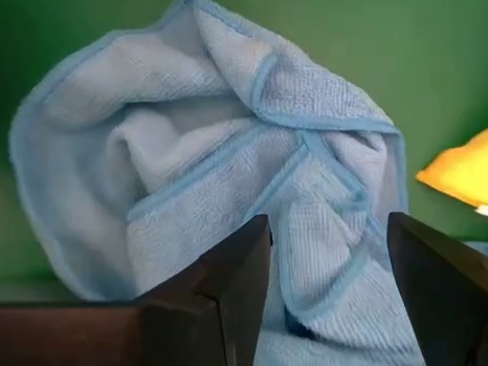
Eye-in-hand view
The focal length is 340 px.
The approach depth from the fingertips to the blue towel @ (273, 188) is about 0.041 m.
